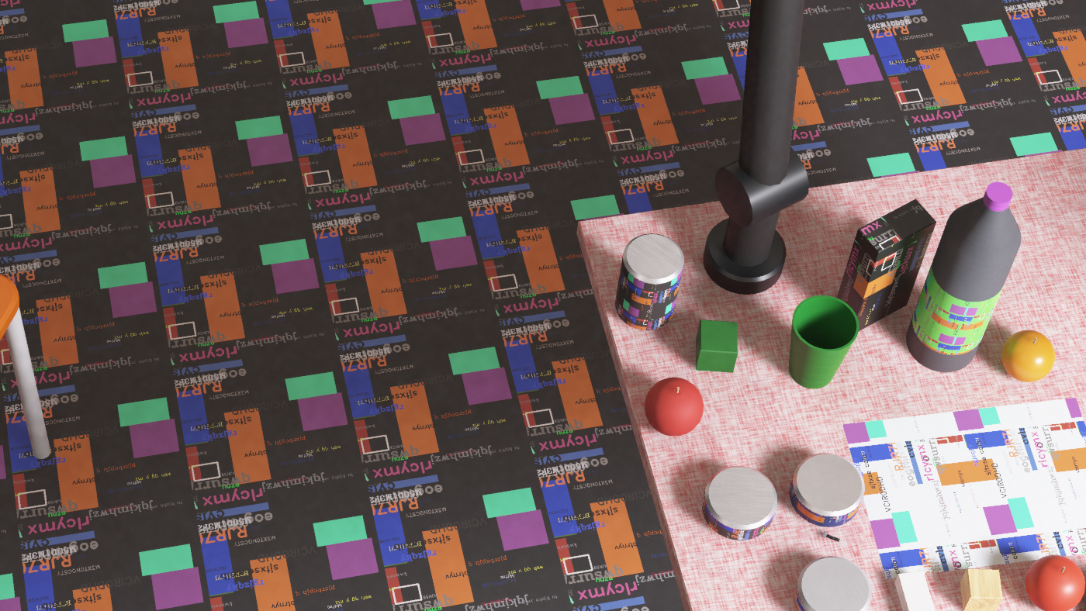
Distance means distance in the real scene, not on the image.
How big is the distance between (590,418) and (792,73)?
134.2cm

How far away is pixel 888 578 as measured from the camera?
264.1 cm

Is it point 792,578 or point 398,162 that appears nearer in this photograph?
point 792,578

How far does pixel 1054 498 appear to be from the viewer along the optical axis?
2.716 m

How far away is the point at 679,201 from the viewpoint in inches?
161.06

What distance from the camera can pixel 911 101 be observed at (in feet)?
13.971

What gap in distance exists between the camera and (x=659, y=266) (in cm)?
273.2

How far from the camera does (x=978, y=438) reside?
9.042 feet

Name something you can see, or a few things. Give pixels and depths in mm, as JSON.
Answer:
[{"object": "cube", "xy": [716, 346], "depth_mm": 2750}, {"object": "can", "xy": [827, 490], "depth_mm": 2661}]

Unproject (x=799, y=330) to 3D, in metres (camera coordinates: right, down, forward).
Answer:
(0.311, 0.031, 2.763)

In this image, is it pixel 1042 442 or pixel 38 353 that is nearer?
pixel 1042 442

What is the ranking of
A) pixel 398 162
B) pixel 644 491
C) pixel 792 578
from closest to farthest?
pixel 792 578 → pixel 644 491 → pixel 398 162

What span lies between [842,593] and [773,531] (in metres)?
0.123

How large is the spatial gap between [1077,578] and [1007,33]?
1983 mm

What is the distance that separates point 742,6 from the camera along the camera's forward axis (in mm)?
4363

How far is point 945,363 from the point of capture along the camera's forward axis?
9.152ft

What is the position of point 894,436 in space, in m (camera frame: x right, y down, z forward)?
(0.424, 0.158, 2.749)

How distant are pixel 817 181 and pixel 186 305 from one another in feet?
3.792
